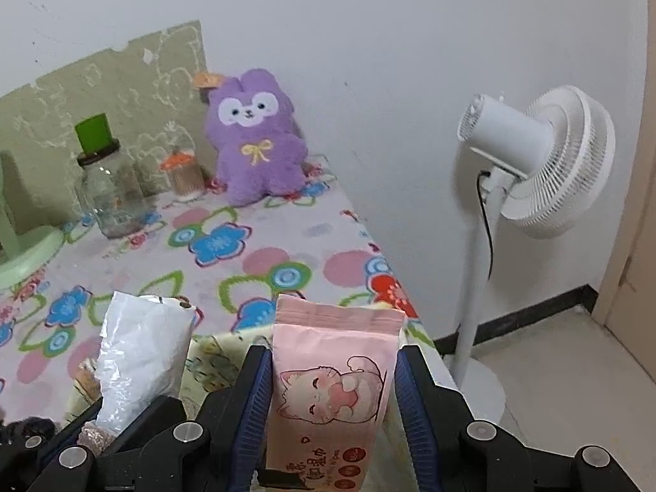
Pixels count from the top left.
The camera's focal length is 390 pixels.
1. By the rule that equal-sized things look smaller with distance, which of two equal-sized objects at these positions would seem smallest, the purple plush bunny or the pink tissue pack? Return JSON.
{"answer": "the purple plush bunny"}
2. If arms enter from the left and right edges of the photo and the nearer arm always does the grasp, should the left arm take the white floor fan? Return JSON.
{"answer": "no"}
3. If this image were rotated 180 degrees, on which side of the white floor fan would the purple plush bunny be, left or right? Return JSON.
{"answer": "right"}
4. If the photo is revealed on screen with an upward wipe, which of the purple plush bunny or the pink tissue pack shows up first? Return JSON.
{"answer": "the pink tissue pack"}
